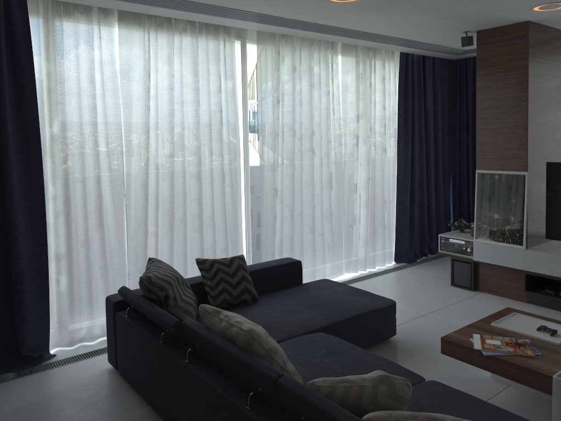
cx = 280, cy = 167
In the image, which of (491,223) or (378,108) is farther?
(378,108)

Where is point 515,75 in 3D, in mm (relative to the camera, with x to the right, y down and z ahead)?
(2140, -832, 4411)

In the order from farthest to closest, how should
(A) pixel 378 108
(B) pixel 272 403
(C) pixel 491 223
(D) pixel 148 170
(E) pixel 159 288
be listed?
(A) pixel 378 108
(C) pixel 491 223
(D) pixel 148 170
(E) pixel 159 288
(B) pixel 272 403

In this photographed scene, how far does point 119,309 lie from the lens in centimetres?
321

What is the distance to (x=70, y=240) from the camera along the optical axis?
141 inches

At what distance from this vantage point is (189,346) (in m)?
2.55

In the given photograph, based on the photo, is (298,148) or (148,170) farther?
(298,148)

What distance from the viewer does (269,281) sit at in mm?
3972

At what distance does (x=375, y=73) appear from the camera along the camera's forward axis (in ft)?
18.2

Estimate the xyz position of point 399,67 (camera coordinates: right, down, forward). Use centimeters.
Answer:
(142, -120, 578)

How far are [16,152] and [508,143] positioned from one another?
4.10 metres

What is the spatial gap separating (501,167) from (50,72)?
3961 mm

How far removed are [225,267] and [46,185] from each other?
1.43 metres

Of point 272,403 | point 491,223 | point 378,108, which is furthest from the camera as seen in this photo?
point 378,108

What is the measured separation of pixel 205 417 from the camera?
224 centimetres

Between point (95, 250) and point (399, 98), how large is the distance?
382 centimetres

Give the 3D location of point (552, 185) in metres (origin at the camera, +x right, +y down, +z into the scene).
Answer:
(2.44, 0.16, 4.35)

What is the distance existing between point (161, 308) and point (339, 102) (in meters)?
3.09

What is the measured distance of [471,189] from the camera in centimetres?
630

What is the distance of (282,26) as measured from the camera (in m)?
4.32

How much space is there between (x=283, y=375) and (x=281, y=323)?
4.16 ft

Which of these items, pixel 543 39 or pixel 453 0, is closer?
pixel 453 0

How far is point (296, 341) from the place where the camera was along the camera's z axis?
9.73 ft
